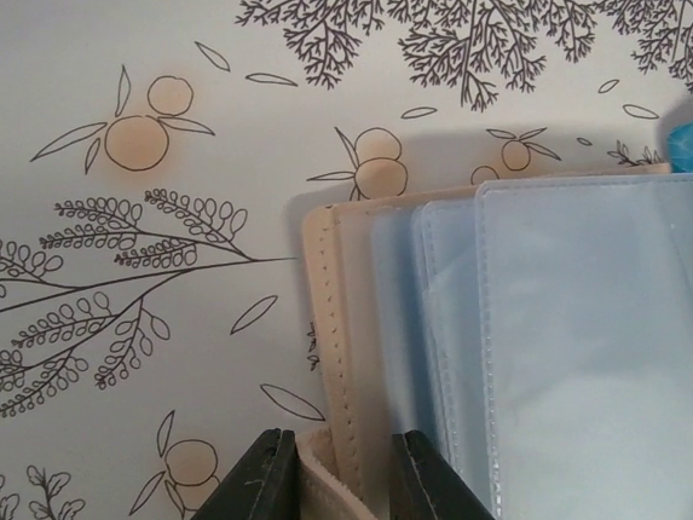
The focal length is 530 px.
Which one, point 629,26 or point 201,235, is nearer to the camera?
point 201,235

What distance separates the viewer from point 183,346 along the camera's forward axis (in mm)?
97

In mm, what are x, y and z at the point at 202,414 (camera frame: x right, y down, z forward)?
(-27, 29, 97)

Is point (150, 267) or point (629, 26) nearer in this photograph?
point (150, 267)

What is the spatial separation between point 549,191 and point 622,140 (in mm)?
34

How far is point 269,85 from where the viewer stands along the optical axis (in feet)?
0.338

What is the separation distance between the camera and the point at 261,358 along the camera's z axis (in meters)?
0.100

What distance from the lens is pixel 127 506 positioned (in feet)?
0.306

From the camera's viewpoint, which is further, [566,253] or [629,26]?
[629,26]

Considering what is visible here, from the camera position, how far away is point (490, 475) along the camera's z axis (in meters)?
0.096

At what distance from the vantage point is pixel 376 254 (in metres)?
0.097

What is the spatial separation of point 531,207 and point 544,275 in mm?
13

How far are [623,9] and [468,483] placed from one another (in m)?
0.109

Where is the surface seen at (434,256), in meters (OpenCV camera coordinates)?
(0.016, -0.001, 0.095)

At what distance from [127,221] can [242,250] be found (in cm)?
2.2

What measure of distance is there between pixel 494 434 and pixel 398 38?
0.265 feet

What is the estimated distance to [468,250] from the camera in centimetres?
9.5

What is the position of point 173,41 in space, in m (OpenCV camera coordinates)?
(-0.033, -0.042, 0.100)

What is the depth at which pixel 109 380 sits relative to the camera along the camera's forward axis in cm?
9.4

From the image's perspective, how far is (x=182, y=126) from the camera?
3.91 inches
